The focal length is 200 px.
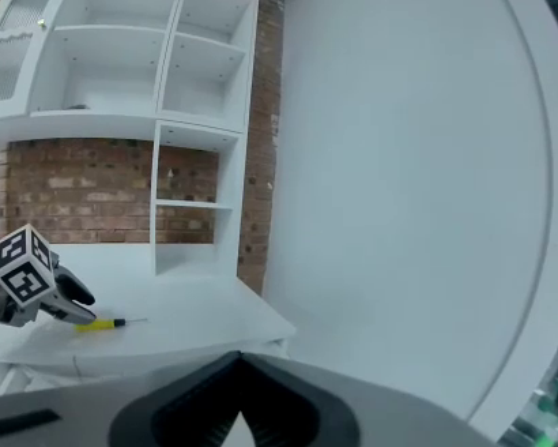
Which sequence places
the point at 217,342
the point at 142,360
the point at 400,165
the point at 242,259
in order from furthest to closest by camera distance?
the point at 242,259, the point at 400,165, the point at 217,342, the point at 142,360

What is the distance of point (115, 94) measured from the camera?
1.987 ft

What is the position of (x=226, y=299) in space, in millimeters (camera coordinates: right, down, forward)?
(-139, 201, 511)

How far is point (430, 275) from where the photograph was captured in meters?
0.459

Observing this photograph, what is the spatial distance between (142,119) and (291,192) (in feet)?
2.180

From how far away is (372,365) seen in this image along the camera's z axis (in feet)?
1.781

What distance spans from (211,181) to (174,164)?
183mm

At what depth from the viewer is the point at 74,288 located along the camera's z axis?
0.257m

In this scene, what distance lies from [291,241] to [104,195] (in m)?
0.840

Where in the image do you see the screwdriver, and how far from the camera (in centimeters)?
(102, 325), 27.6 centimeters

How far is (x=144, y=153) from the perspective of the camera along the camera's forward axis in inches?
29.42

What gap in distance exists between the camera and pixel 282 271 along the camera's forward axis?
0.986m

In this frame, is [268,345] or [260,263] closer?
[268,345]

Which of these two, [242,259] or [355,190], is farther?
[242,259]

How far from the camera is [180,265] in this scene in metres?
0.712

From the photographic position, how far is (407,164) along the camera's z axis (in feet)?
1.751

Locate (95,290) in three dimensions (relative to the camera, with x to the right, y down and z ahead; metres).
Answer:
(-0.485, 0.167, 0.401)

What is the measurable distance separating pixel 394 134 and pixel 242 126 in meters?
0.472
